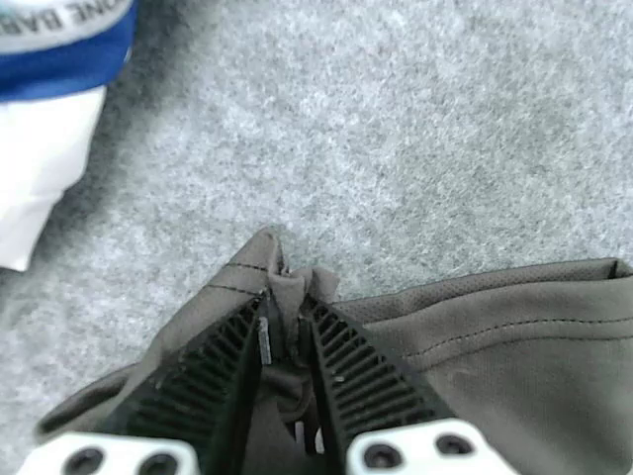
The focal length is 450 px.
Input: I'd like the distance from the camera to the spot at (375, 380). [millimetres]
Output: Roughly 92 millimetres
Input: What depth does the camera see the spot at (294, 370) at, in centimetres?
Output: Roughly 12.6 centimetres
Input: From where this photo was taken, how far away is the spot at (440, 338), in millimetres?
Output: Roughly 134 millimetres
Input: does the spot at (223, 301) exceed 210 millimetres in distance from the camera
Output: No
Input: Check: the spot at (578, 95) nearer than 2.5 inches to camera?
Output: No
